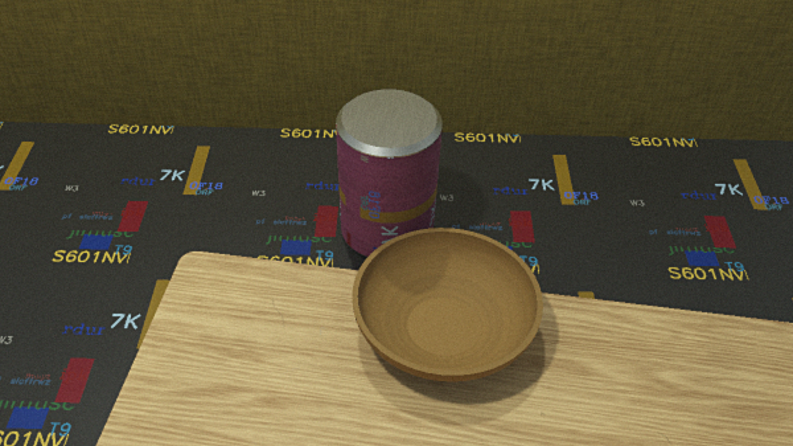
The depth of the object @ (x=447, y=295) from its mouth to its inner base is 1.3 in.
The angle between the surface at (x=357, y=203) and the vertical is 0 deg.
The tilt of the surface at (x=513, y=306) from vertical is 51 deg.
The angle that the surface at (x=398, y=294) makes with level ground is 29 deg.
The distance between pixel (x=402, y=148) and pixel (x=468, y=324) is 5.3 in.
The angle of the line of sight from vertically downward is 45 deg.
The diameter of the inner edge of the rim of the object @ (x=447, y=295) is 4.8 in.
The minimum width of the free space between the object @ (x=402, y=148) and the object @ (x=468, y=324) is 0.2 in.
